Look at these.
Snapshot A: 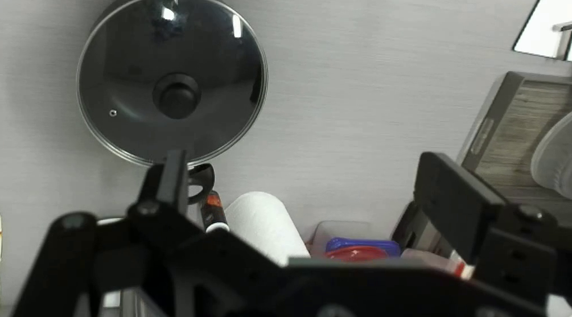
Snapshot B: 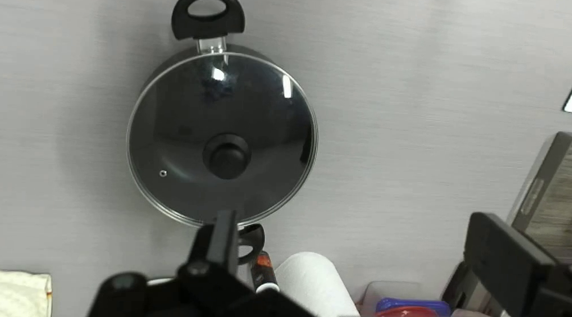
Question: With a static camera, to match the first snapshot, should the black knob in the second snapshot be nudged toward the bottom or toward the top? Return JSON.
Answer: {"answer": "toward the top"}

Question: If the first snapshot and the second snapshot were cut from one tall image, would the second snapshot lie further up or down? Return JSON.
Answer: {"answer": "up"}

